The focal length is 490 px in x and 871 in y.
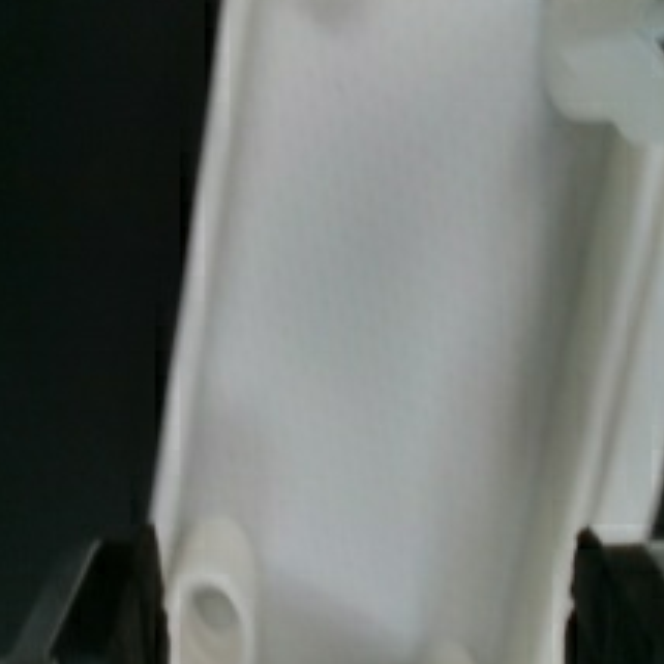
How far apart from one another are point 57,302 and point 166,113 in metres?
0.059

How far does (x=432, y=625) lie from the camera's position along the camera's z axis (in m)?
0.219

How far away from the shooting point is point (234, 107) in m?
0.190

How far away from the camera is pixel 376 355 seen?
204mm

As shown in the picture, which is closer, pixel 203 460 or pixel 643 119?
pixel 643 119

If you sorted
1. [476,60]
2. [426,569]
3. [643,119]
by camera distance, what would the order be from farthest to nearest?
[426,569], [476,60], [643,119]

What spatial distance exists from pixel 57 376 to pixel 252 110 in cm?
9.6

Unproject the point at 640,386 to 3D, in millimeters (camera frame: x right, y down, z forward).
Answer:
(125, 12, 199)

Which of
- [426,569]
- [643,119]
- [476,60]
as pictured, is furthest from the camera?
[426,569]

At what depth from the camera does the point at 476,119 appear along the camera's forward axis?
19.5 cm

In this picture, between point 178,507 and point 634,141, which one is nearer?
point 634,141

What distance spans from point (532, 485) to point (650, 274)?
0.218ft

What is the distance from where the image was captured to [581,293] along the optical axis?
204 mm

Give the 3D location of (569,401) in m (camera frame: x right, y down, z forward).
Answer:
(0.100, 0.017, 0.207)

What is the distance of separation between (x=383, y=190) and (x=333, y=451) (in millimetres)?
65

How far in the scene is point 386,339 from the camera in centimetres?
20.4

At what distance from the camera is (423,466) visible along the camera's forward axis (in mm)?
211

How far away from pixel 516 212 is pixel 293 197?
91 millimetres

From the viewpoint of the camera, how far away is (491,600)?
219 mm

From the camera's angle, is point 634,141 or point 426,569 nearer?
point 634,141

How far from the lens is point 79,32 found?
0.588 feet

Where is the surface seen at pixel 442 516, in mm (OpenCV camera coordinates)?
(48, 45, 214)

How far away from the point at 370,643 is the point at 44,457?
142 millimetres
